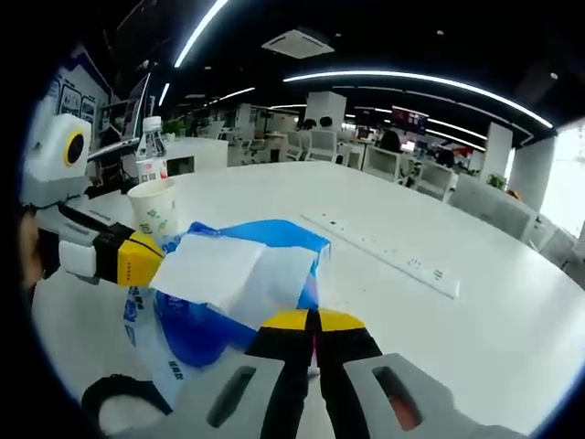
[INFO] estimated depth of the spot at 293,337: 0.082 m
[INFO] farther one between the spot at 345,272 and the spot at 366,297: the spot at 345,272
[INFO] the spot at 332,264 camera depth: 0.247 m
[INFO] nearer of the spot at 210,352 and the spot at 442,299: the spot at 210,352
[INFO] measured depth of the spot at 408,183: 2.125 m
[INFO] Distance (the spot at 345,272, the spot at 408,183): 2.300 m
